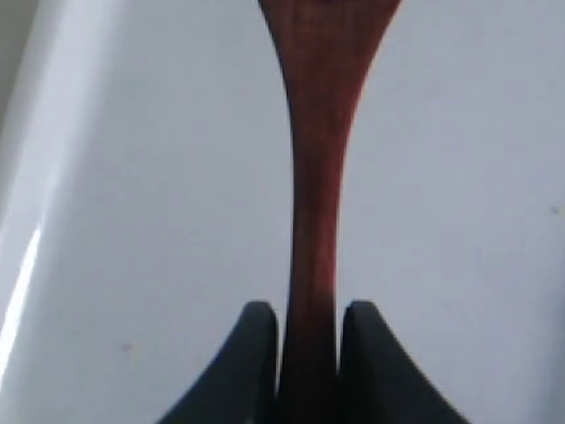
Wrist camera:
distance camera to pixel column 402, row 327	8 inches
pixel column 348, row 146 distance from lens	7 inches
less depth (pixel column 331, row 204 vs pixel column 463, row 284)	pixel column 331, row 204
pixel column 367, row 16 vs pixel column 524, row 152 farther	pixel column 524, row 152
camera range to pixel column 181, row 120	7 inches
